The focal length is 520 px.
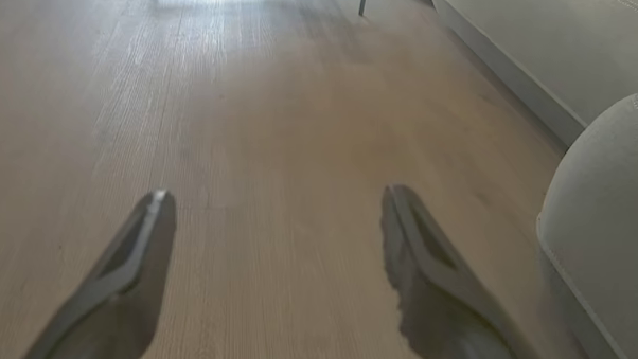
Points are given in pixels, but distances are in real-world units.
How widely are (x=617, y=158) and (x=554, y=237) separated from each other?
0.463 feet

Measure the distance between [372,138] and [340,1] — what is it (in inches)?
33.88

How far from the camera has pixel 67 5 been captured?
1503 millimetres

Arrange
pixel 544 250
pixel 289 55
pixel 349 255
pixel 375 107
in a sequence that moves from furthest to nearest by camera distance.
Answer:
pixel 289 55
pixel 375 107
pixel 349 255
pixel 544 250

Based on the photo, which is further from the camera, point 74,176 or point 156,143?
point 156,143

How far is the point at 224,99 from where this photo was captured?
1146mm

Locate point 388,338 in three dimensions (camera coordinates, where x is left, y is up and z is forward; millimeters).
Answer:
(-88, -205, 698)

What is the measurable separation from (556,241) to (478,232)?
20.9 centimetres

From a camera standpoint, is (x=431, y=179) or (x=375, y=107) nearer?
(x=431, y=179)

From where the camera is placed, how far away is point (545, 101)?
111.1cm

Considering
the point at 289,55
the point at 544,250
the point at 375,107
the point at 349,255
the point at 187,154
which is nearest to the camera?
the point at 544,250

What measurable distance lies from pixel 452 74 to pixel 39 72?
102.5 cm

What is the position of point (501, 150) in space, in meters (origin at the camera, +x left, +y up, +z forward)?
(-0.378, 0.063, 1.097)

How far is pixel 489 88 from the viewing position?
1324mm

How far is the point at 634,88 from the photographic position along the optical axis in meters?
0.875

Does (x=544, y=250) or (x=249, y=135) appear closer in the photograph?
(x=544, y=250)

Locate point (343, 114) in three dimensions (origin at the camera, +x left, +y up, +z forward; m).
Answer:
(-0.052, 0.146, 1.143)

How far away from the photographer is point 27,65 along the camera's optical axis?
1187 mm

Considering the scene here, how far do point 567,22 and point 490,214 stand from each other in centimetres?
42.6

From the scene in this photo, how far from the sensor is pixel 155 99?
1118mm

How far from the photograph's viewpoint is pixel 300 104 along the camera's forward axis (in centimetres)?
116.2

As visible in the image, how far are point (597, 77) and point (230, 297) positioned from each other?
0.750 metres

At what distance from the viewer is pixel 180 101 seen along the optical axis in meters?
1.120
